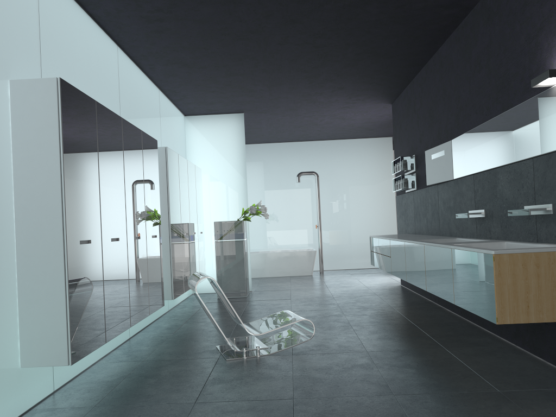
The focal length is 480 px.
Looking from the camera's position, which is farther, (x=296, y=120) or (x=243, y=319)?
(x=296, y=120)

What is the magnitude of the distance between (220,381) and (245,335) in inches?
69.2

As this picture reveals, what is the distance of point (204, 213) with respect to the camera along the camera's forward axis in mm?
10170

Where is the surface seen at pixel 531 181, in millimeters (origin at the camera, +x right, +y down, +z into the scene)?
(2343, -346, 4452)

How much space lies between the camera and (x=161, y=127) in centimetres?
826

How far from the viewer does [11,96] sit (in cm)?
371

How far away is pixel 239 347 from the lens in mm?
5068

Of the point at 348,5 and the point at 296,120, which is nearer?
the point at 348,5

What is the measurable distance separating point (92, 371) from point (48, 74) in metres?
2.85

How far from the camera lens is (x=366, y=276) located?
1193 centimetres

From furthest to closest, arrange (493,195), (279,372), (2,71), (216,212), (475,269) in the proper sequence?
(216,212), (493,195), (279,372), (475,269), (2,71)

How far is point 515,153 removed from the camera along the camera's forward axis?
15.4 feet

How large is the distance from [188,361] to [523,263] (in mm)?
3276

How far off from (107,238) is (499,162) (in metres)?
4.04

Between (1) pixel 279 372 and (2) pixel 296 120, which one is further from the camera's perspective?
(2) pixel 296 120

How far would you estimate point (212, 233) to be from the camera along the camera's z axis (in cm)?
1016

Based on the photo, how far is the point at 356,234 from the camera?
13.9m

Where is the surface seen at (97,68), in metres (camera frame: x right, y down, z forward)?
(-2.07, -1.73, 5.51)

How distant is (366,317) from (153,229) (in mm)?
3169

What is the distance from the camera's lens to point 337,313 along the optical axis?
7.25 metres

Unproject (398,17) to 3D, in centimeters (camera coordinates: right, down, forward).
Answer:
(145, -242, 578)

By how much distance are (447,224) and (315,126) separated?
5837 millimetres

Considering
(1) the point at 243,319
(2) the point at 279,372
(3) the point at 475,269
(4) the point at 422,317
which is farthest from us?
(1) the point at 243,319
